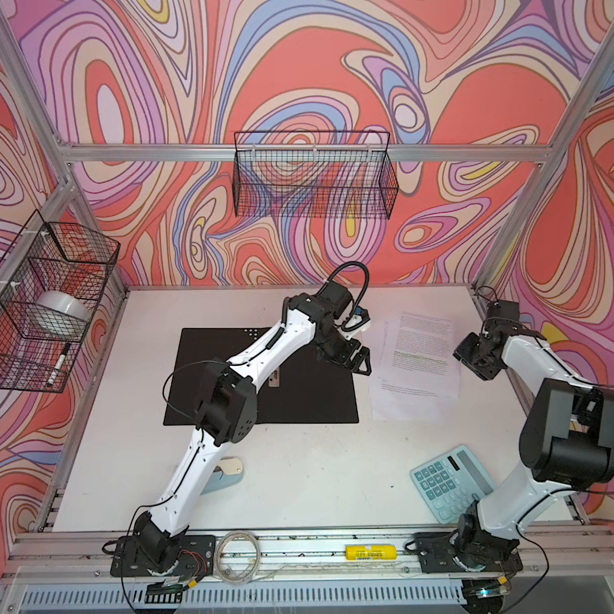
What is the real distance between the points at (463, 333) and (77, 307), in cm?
102.8
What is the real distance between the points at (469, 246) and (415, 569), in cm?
90.8
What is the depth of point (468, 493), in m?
0.808
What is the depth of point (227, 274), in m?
1.239
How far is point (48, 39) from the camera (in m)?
0.755
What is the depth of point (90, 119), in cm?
87.3
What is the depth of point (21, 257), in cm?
75.9
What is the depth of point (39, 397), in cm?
85.7
